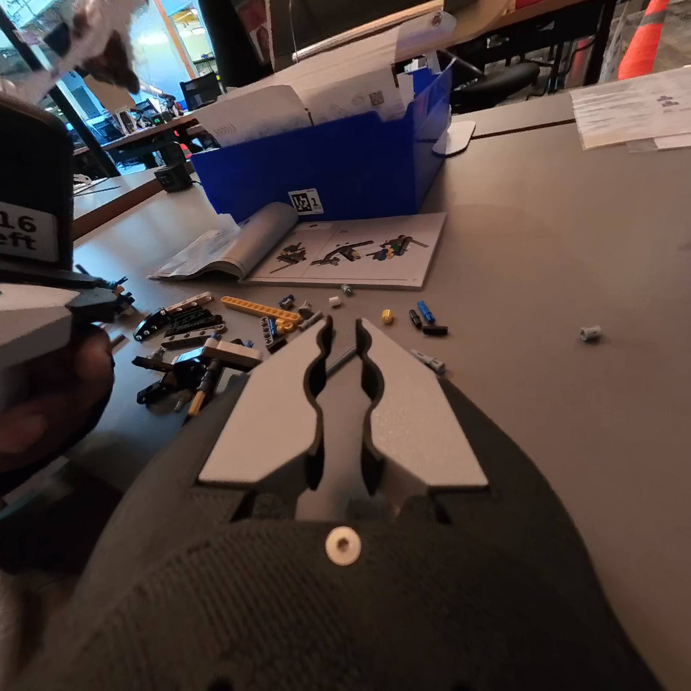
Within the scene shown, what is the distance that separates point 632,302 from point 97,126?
5.980 m

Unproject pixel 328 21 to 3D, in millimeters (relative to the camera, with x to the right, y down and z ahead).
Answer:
(-22, -423, 378)

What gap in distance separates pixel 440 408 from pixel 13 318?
140 mm

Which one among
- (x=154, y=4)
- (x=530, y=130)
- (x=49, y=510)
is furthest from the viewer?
(x=154, y=4)

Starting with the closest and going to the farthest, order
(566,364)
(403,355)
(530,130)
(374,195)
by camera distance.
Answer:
(403,355) → (566,364) → (374,195) → (530,130)

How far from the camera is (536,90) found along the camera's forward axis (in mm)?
3021

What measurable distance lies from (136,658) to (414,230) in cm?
31.6

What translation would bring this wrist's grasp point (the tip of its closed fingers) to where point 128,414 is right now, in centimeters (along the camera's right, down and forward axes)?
(-16.4, 6.6, 6.6)

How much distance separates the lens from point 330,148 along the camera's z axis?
291 mm

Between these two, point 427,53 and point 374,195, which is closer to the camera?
point 374,195

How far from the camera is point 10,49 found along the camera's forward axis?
89.76 inches

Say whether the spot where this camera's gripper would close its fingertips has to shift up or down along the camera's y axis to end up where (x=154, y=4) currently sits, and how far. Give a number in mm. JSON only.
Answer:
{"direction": "up", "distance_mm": 5004}

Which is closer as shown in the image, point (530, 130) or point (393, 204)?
point (393, 204)

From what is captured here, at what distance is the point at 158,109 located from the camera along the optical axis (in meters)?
3.639

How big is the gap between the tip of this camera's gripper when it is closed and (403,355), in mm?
55

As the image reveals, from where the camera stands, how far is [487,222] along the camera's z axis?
27.6cm

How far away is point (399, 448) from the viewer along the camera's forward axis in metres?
0.071

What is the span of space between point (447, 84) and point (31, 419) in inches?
18.54

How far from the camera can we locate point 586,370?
0.153m

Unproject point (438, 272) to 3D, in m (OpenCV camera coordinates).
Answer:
(0.078, -0.061, 0.242)

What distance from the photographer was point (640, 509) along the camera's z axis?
0.363 ft

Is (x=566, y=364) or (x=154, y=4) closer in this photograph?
(x=566, y=364)

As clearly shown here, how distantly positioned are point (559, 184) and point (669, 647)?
345 millimetres

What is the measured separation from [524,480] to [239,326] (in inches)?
9.59

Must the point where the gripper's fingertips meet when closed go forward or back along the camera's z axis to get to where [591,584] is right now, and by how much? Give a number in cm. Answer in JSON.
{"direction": "back", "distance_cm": 10.4}

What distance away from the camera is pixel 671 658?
0.282ft

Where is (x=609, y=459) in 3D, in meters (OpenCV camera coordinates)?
(0.113, 0.049, 0.124)
